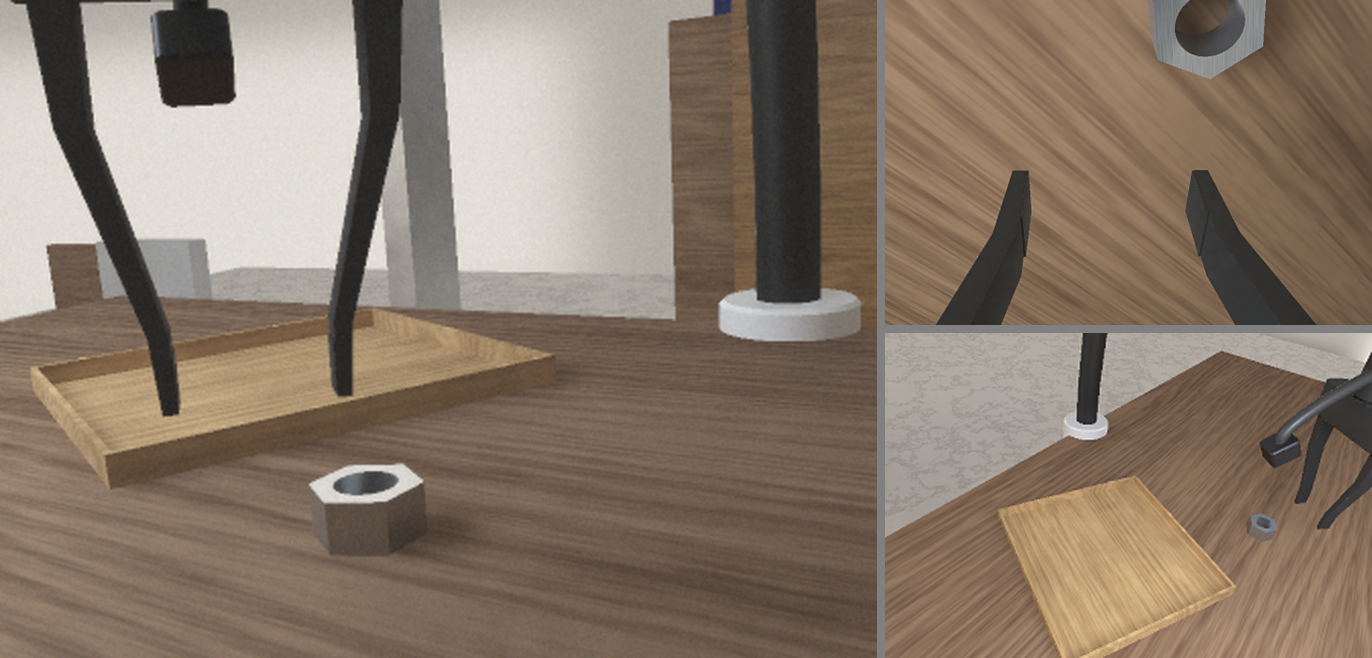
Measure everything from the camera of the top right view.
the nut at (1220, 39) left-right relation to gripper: Right
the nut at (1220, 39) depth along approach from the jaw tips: 5.5cm
